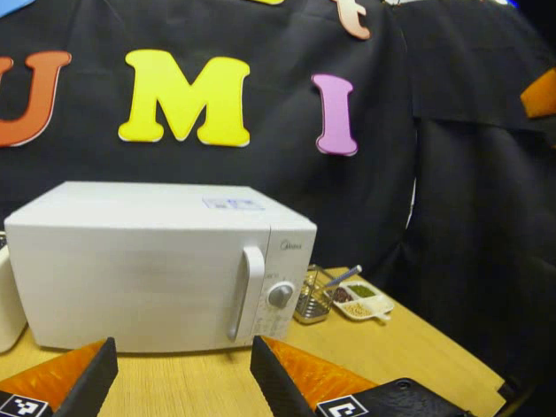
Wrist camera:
the spot at (306, 210) distance from lens = 33.6 in.
camera range to the white microwave oven near (150, 267) = 11.8 in.
the vertical handle near (250, 291) depth value = 13.3 in.
